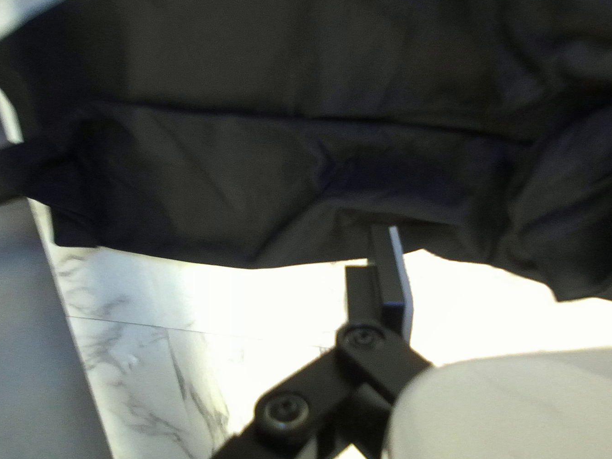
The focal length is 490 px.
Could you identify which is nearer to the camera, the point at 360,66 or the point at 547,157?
the point at 547,157

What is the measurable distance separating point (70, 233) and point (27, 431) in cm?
25.0

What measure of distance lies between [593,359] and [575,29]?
0.18 meters

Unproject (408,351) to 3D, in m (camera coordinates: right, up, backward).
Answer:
(0.020, -0.024, -0.096)

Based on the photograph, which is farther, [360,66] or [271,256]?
[271,256]

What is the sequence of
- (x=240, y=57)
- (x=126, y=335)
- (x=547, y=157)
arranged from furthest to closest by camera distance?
1. (x=126, y=335)
2. (x=240, y=57)
3. (x=547, y=157)

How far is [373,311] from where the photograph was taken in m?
0.12

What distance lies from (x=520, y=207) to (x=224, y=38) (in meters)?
0.21

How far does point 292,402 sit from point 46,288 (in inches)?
21.23

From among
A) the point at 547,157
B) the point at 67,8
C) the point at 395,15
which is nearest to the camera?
the point at 547,157

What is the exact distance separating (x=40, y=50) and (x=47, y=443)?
0.41 metres

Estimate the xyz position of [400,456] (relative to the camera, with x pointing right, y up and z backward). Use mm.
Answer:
(13, -31, -67)

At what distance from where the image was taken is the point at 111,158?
0.41 m

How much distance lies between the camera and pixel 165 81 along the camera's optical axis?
36.0 centimetres

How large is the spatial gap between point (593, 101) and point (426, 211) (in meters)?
0.09

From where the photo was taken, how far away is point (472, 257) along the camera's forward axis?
0.27 metres

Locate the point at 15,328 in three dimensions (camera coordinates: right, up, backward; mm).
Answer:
(-305, -104, -531)

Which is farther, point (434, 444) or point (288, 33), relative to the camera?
point (288, 33)

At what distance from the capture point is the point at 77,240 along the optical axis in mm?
455

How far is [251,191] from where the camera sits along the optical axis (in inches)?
13.65

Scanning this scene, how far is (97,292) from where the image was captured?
506 millimetres

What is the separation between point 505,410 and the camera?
0.07 meters

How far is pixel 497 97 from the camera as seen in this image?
24.0 centimetres
